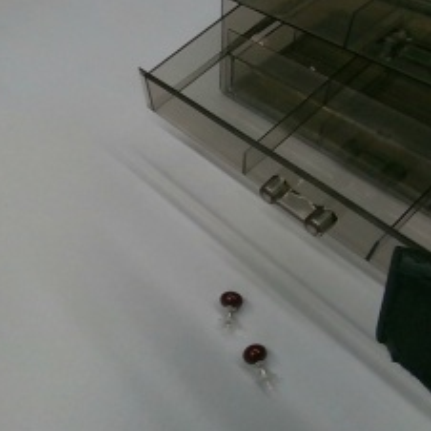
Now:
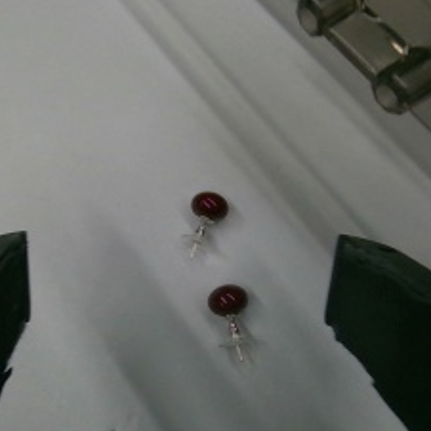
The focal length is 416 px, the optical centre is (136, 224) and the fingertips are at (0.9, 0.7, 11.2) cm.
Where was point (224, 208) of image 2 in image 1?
[240, 300]
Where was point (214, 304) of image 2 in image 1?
[246, 356]
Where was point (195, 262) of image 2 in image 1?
[228, 334]
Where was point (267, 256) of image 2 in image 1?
[273, 325]
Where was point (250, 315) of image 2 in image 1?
[270, 362]
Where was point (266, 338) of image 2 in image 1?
[283, 375]
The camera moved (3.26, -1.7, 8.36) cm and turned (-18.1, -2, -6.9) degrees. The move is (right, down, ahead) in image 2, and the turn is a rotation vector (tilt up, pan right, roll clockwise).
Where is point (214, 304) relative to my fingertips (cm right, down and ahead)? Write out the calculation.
Match in image 1: (246, 356)
Lens distortion: small
Corrected for the turn = (246, 356) rotated by (18.1, 2, 6.9) degrees = (247, 234)
Shift in y = 234 - 304 = -70 px
Pixels from centre = 234 - 224 = 10 px
Depth = (focal length · move down - pixels from centre · move ahead) / shift = (416 · (-1.7) - 10 · 8.36) / (-70) = (-707.2 - 83.6) / (-70) = -790.8 / (-70) = 11.3 cm
Right of the camera = (x - centre x) · depth / focal length = (214 - 136) · 11.3 / 416 = 2.1 cm
Down from the camera = (y - centre y) · depth / focal length = (304 - 224) · 11.3 / 416 = 2.2 cm
From the fingertips = (right, down, depth) - fingertips = (2.1, 2.2, 11.3) - (0.9, 0.7, 11.2) = (1.2, 1.5, 0.1) cm
Between the fingers? maybe
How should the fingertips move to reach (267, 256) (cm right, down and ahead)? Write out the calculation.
Match in image 1: (273, 325)
Lens distortion: small
Corrected for the turn = (273, 325) rotated by (18.1, 2, 6.9) degrees = (280, 208)
Shift in y = 208 - 256 = -48 px
Pixels from centre = 208 - 224 = -16 px
Depth = (focal length · move down - pixels from centre · move ahead) / shift = (416 · (-1.7) - (-16) · 8.36) / (-48) = (-707.2 - (-133.76)) / (-48) = -573.44 / (-48) = 11.9 cm
Right of the camera = (x - centre x) · depth / focal length = (267 - 136) · 11.9 / 416 = 3.7 cm
Down from the camera = (y - centre y) · depth / focal length = (256 - 224) · 11.9 / 416 = 0.9 cm
From the fingertips = (right, down, depth) - fingertips = (3.7, 0.9, 11.9) - (0.9, 0.7, 11.2) = (2.8, 0.2, 0.7) cm
Between the fingers? maybe
